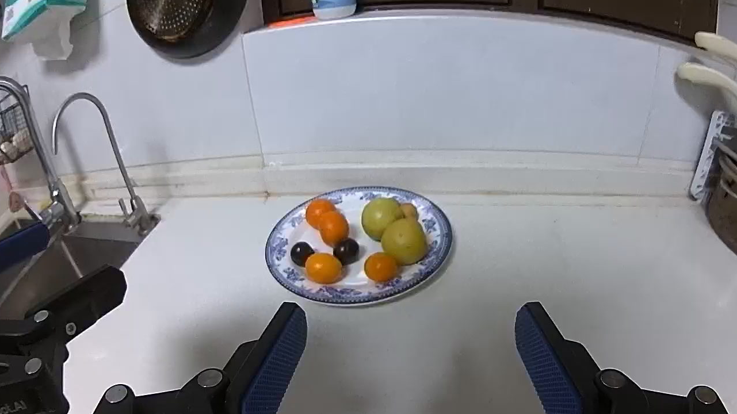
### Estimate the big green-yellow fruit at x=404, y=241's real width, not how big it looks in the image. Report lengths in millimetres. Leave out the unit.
45

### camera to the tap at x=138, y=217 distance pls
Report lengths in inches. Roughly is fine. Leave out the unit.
18

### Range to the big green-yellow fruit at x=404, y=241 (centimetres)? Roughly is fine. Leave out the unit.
36

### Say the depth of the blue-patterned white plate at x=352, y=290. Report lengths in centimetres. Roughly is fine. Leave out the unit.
34

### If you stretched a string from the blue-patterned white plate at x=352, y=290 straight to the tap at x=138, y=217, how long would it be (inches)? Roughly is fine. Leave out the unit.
16

